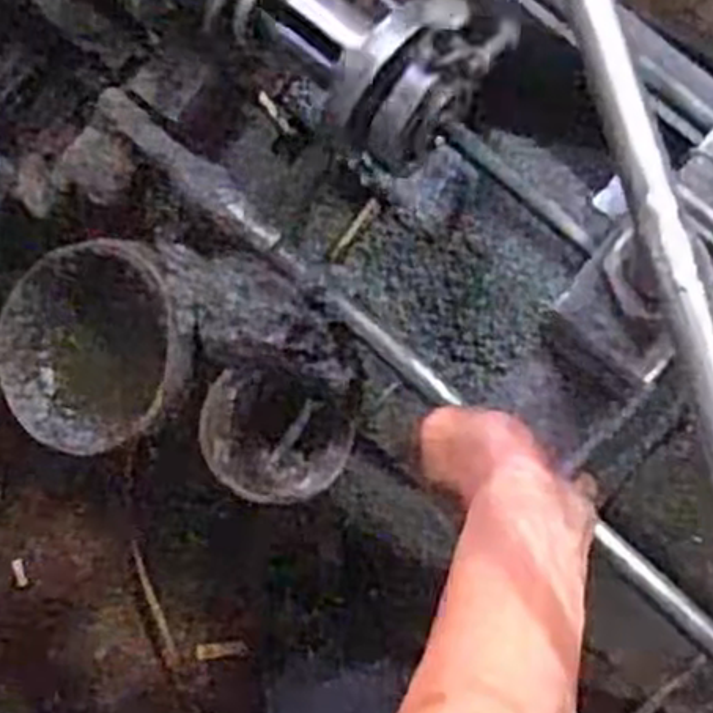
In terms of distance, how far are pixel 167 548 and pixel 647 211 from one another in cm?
110.2

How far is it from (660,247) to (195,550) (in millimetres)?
1102

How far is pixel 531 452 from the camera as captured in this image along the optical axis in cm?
54.5

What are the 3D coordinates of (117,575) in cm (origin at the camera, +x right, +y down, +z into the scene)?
(-28.9, 26.3, 139.9)

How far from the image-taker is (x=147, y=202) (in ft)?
2.159

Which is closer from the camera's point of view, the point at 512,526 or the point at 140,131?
the point at 512,526

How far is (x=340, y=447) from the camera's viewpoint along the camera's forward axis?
0.676 metres

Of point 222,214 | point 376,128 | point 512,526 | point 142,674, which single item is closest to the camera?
point 512,526

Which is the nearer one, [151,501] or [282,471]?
[282,471]

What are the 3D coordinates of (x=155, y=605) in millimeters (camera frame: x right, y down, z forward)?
(-242, 299, 1393)

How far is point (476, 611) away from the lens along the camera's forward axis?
18.30 inches

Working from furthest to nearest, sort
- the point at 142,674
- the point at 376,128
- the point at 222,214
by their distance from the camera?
the point at 142,674
the point at 222,214
the point at 376,128

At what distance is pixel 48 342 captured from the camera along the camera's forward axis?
0.698 m

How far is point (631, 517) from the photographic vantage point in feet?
2.056

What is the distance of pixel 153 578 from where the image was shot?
1397mm

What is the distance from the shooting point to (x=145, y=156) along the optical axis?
2.131 ft

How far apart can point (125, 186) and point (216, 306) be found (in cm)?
9.3

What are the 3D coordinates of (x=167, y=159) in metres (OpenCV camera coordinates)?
(-0.108, -0.113, 0.643)

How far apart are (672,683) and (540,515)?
0.199m

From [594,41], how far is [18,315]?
0.418 m

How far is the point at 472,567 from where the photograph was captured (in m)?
0.487

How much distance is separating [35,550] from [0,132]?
0.840m

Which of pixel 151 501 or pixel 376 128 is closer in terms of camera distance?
pixel 376 128
